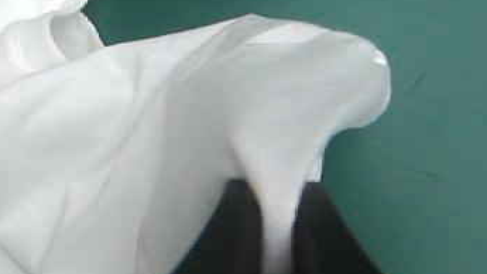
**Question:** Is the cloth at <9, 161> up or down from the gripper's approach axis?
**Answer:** Down

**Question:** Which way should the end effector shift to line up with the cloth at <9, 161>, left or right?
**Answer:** Left

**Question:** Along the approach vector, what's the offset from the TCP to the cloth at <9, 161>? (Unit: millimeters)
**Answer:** Approx. 132 millimeters

